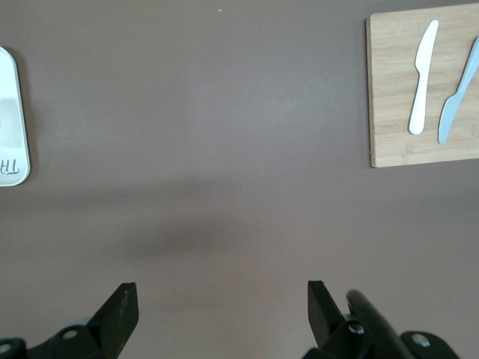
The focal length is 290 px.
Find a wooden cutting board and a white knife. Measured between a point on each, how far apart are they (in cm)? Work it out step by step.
Wooden cutting board: at (394, 33), depth: about 44.2 cm
White knife: at (424, 51), depth: about 44.5 cm
Gap in the image plane: about 5.5 cm
Depth gap = 44.5 - 44.2 = 0.3 cm
Distance = sqrt(gap in the image plane^2 + depth gap^2) = sqrt(5.5^2 + 0.3^2) = 5.5 cm
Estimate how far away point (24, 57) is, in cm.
45.2
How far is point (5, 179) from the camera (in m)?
0.47
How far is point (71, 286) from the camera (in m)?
0.50
